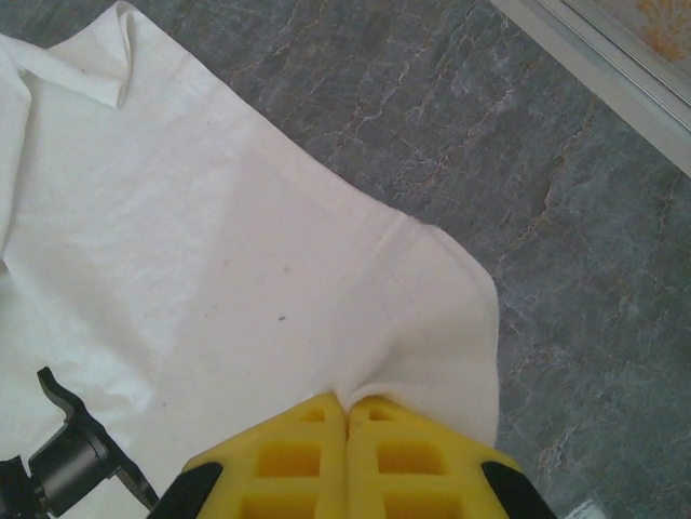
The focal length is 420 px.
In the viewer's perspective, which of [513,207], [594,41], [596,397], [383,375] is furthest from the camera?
[594,41]

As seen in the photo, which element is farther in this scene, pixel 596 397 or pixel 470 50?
pixel 470 50

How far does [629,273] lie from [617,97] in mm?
105

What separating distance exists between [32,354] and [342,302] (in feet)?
0.628

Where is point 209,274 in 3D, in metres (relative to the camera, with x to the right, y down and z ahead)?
(-0.083, 0.011, 0.249)

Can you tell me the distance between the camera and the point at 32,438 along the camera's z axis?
240 mm

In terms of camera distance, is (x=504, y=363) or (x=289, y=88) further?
(x=289, y=88)

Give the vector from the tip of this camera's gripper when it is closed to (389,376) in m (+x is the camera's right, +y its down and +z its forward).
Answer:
(0.008, -0.008, 0.000)

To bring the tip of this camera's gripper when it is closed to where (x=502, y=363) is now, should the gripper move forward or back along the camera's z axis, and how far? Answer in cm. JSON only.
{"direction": "forward", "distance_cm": 12.2}

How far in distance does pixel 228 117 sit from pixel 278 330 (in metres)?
0.143

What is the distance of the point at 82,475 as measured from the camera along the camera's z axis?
0.752 ft

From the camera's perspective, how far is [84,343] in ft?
0.819

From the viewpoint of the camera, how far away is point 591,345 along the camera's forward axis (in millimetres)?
212

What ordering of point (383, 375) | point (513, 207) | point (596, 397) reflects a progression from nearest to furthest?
point (383, 375)
point (596, 397)
point (513, 207)

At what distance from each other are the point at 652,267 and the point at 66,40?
0.414 metres

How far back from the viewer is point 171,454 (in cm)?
22.7

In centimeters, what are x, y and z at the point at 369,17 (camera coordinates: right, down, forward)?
(1.3, -15.8, 27.8)

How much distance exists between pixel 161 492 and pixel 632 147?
319 mm

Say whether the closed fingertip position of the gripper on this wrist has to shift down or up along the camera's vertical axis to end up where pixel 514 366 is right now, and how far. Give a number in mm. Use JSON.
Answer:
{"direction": "down", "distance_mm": 21}

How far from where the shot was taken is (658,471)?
0.640 ft

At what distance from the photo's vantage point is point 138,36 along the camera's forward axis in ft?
0.988

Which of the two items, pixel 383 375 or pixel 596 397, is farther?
pixel 596 397

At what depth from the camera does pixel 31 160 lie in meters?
0.287

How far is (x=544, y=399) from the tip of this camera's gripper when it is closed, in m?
0.155

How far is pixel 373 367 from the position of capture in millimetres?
93

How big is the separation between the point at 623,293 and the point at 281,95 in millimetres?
230

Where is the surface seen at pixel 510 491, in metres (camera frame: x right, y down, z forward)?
(0.021, 0.031, 0.056)
